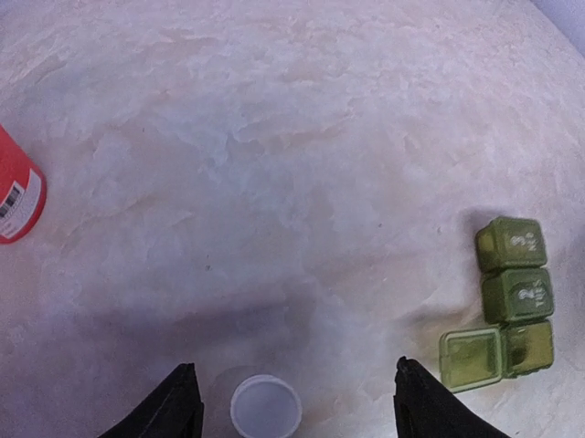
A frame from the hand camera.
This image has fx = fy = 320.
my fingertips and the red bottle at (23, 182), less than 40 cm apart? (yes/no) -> Yes
